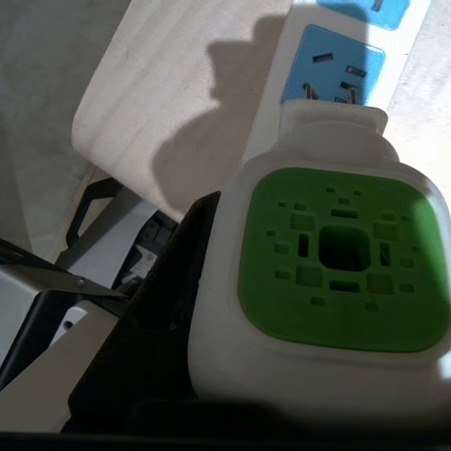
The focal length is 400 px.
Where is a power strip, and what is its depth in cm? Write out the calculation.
Position in the image: (347, 38)
Endpoints: (273, 60), (391, 98)
Span in the image = √((391 - 273)² + (98 - 60)²) = 124 px
Physical span ≈ 5.1 cm
Distance from the camera = focal length × physical span / span in the image = 400 × 5.1 / 124 = 16.5 cm
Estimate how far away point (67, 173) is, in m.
1.085
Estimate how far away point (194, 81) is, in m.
0.203
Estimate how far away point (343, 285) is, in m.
0.072
